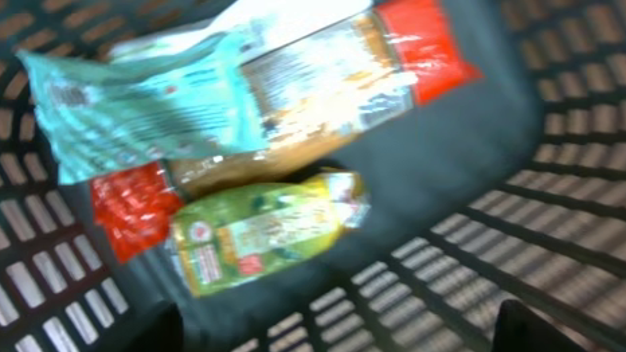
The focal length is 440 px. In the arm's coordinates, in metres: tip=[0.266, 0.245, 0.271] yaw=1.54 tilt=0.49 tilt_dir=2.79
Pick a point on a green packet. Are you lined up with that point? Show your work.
Green packet: at (258, 227)
Going straight down, the gripper lands at: (278, 223)
Offset right in the image ≈ -0.013 m
Offset up in the image ≈ -0.003 m
Image right, in the arm's axes = (cos(yaw), sin(yaw)) = (cos(1.54), sin(1.54)) = (0.031, 1.000)
Image up, in the arm's axes = (-sin(yaw), cos(yaw)) = (-1.000, 0.031)
Move = offset right × image right + offset up × image up = -0.013 × (0.031, 1.000) + (-0.003) × (-1.000, 0.031) = (0.003, -0.013) m
Goal = tip + move = (0.266, 0.245) + (0.003, -0.013) = (0.269, 0.232) m
Length of the move = √(0.003² + (-0.013)²) = 0.013 m
Lined up (within 0.02 m)? 0.013 < 0.02, so yes
